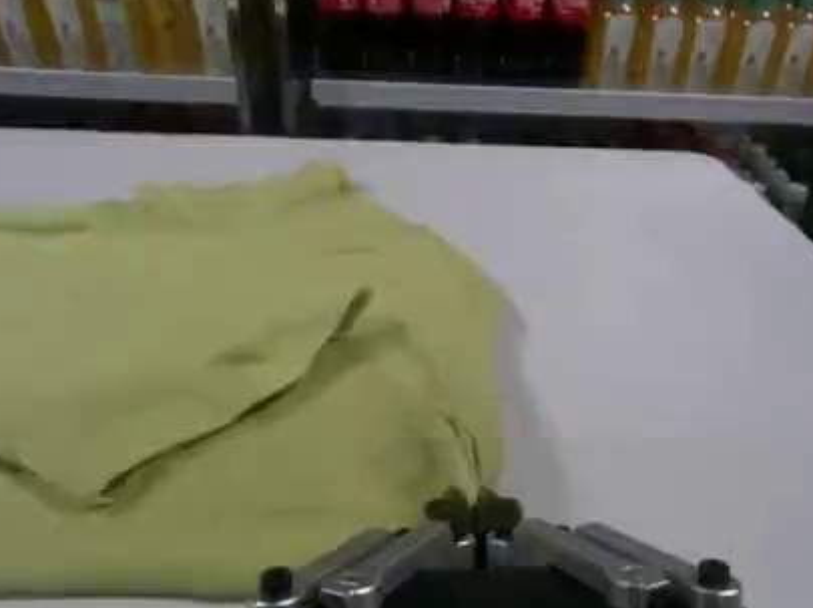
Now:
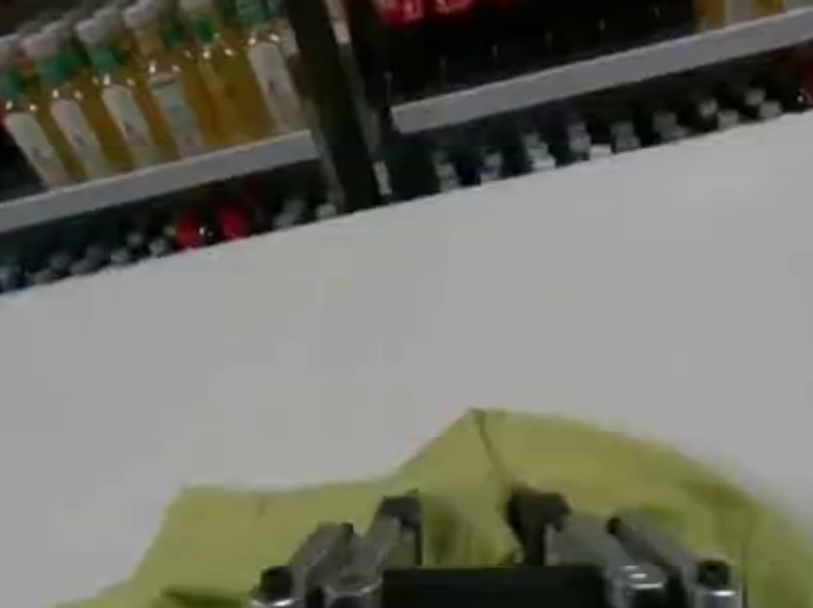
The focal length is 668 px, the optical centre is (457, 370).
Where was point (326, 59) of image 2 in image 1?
[260, 22]
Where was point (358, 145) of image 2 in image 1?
[275, 103]
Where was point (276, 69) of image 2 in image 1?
[216, 16]
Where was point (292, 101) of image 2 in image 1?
[224, 49]
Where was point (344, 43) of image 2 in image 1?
[280, 12]
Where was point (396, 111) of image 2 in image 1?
[316, 83]
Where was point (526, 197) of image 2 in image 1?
[381, 157]
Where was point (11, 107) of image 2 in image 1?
out of view
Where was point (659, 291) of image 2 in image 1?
[440, 228]
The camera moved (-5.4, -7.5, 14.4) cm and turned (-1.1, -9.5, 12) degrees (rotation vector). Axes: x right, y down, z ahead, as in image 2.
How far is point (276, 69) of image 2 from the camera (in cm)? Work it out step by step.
Same point in image 1: (216, 16)
Lens distortion: small
With the camera's turn undone = (216, 16) rotated by (1.1, 9.5, -12) degrees = (267, 63)
Disparity in x = 267 - 276 = -9 px, too small to triangulate
Depth by eye ≈ 89.8 cm
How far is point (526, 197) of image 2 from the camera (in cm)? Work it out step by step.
Same point in image 1: (381, 157)
Lens distortion: small
With the camera's turn undone = (381, 157) rotated by (1.1, 9.5, -12) degrees = (447, 154)
Disparity in x = 447 - 526 = -79 px
Pixels from centre = 447 - 457 = -10 px
Depth = (focal length * move right - pixels from centre * move ahead) / disparity = (668 * (-5.4) - (-10) * 14.4) / (-79) = (-3607.2 - (-144)) / (-79) = -3463.2 / (-79) = 43.8 cm
